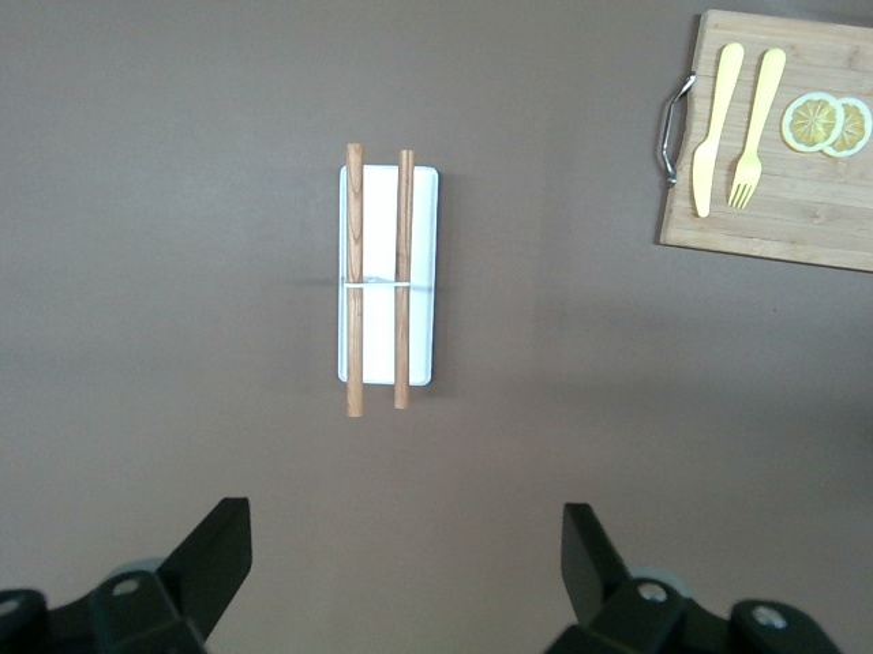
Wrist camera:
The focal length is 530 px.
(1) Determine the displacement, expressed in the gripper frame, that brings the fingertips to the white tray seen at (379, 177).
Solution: 54 mm to the left, 189 mm up, 404 mm forward.
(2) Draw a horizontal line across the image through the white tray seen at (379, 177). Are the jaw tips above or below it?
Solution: Below.
